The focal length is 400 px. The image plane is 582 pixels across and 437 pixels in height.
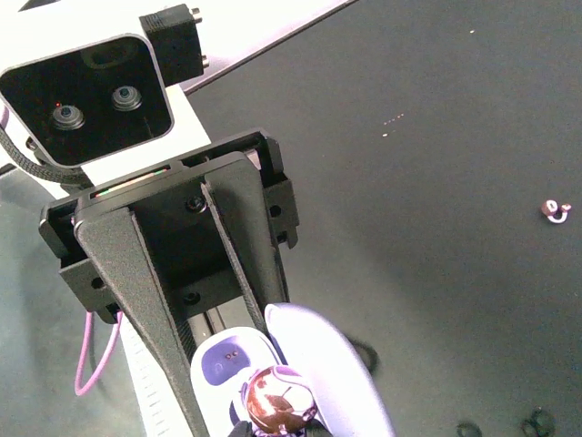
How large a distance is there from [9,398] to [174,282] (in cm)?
48.7

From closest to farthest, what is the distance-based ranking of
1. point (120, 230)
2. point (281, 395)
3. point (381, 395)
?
point (281, 395) < point (120, 230) < point (381, 395)

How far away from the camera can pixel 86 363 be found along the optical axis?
1.589 feet

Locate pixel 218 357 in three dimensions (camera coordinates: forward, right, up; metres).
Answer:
(0.124, -0.023, -0.044)

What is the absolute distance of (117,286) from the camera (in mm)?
129

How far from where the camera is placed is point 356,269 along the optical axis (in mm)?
475

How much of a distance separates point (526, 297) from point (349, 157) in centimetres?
26.8

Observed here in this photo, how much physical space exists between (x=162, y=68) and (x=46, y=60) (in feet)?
0.120

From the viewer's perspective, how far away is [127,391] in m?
0.458

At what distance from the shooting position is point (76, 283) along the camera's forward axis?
0.152m

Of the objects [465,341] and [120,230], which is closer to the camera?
[120,230]

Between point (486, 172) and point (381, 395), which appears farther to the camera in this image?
point (486, 172)

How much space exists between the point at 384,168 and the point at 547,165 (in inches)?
7.49

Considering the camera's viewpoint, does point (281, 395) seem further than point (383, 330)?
No

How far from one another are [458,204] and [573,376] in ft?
0.677

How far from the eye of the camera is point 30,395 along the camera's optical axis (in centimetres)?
48.0

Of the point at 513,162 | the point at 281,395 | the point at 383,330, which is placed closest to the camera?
the point at 281,395

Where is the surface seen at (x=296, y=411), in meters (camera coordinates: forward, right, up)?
(0.105, 0.001, -0.051)

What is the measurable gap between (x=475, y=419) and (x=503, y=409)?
2.8cm

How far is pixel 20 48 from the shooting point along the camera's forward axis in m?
0.095

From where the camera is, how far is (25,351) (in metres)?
0.510

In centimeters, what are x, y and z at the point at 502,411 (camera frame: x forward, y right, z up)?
(38.3, 20.1, -18.3)

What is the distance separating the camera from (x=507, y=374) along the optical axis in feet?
1.298
